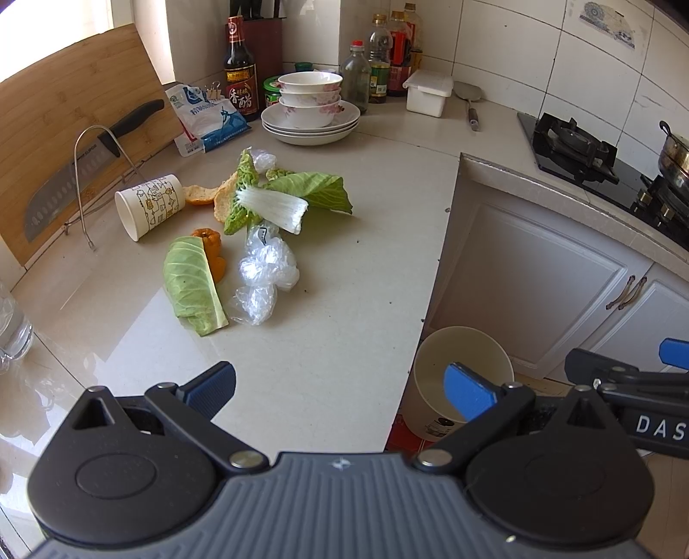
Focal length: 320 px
Q: Is the gap between the camera and the point at [329, 217] smaller than 69cm? (Y/N)
A: Y
Q: Kindly provide the distance between the point at [433, 201] and the point at [270, 165].
A: 23.7cm
Q: Give me the range from the camera to the point at [605, 264].
A: 60.8cm
